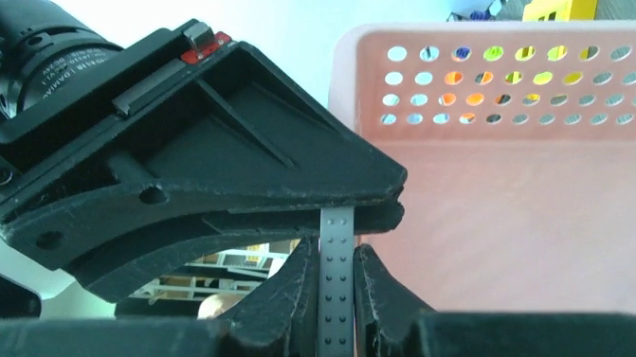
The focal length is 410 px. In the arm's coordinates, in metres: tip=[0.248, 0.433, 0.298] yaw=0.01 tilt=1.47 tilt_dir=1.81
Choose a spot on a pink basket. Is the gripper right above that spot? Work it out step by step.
Pink basket: at (577, 193)
Going straight down, the gripper lands at: (337, 247)
Gap right in the image ≈ -0.004 m
Gap up in the image ≈ 0.053 m
Image right, in the arm's axes = (cos(yaw), sin(yaw)) = (cos(0.01), sin(0.01)) = (1.000, 0.010)
Image up, in the arm's axes = (-sin(yaw), cos(yaw)) = (-0.010, 1.000)
Move = gap right × image right + gap up × image up = -0.004 × (1.000, 0.010) + 0.053 × (-0.010, 1.000) = (-0.005, 0.053) m
Goal = tip + move = (0.248, 0.433) + (-0.005, 0.053) = (0.243, 0.486) m
Distance to move = √((-0.005)² + 0.053²) = 0.053 m
Lined up (within 0.02 m)? 0.053 ≥ 0.02, so no
